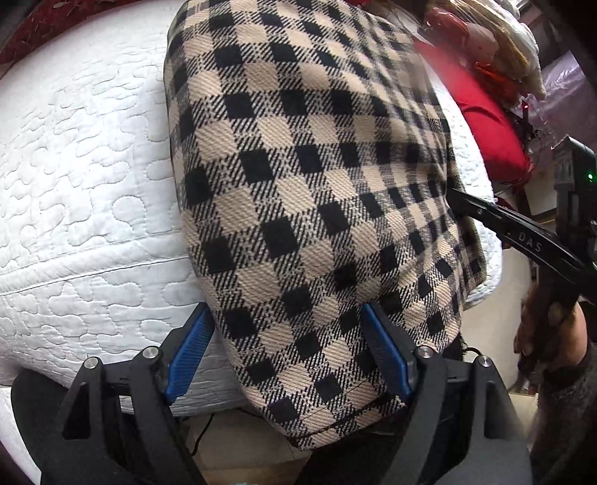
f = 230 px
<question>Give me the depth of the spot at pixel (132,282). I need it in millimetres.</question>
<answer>The spot at pixel (132,282) sits about 120 millimetres away.</answer>
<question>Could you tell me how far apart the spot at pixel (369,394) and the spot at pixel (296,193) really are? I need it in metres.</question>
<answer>My estimate is 0.113 metres.</answer>
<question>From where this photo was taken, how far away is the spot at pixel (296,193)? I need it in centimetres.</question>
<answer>Around 9.7 centimetres.</answer>
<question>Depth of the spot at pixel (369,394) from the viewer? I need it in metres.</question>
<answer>Looks like 0.104 metres.</answer>
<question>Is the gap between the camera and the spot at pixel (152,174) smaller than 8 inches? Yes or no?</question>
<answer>yes</answer>
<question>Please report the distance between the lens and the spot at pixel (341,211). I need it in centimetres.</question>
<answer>Roughly 10.4 centimetres.</answer>
